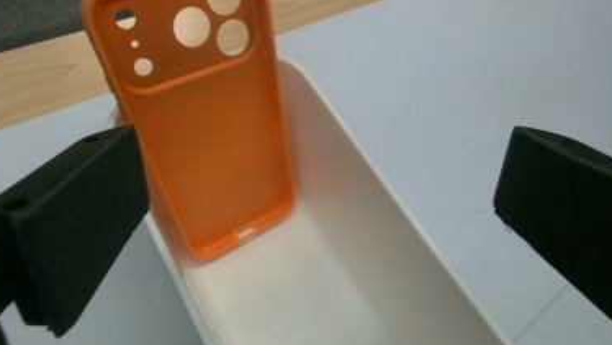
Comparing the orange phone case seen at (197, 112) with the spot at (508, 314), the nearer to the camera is the orange phone case seen at (197, 112).
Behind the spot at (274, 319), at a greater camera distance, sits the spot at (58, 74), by 8.3 cm.
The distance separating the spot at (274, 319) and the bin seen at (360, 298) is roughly 5.4 cm.
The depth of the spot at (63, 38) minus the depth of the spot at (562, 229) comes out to 23.4 cm.
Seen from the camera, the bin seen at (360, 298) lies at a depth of 21.9 cm.
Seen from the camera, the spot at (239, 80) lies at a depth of 17.2 cm.
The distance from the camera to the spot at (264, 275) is 21.8 cm.
